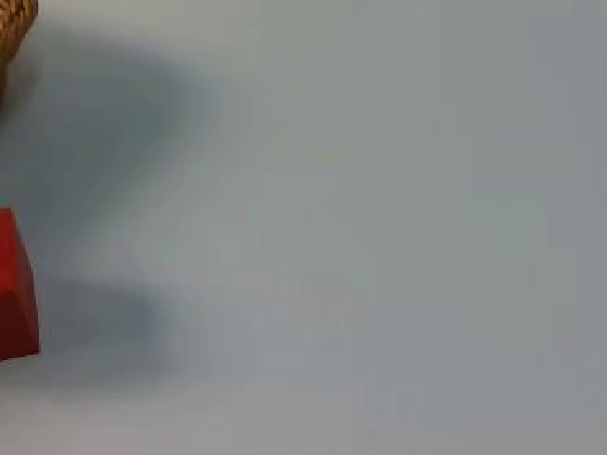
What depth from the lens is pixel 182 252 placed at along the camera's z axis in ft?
1.62

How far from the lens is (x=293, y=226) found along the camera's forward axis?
1.653ft

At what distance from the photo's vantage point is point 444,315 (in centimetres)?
46.7

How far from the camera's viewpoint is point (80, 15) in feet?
2.03

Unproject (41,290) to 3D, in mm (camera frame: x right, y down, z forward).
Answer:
(-125, 30, 479)

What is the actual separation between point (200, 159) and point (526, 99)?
0.19 metres

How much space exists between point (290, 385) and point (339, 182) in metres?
0.13

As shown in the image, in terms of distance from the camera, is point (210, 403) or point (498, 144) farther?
point (498, 144)

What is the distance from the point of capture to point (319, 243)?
0.50 metres

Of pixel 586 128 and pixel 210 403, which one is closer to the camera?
pixel 210 403

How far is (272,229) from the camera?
1.651ft

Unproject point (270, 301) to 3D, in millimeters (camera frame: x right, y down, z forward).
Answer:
(-16, 36, 473)

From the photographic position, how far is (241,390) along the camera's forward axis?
442 mm

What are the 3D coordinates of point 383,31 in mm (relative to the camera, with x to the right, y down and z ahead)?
(49, -119, 607)

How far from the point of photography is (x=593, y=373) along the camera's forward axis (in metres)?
0.45

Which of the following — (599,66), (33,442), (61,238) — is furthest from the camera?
(599,66)

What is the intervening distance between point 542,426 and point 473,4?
0.30 meters

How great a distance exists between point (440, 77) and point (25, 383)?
11.37 inches

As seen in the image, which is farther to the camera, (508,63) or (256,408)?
(508,63)

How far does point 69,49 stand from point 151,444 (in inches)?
10.77

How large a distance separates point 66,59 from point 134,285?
0.18 meters

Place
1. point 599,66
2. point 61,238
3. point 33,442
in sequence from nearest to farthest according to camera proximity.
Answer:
point 33,442
point 61,238
point 599,66

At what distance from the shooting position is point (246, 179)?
0.53 m
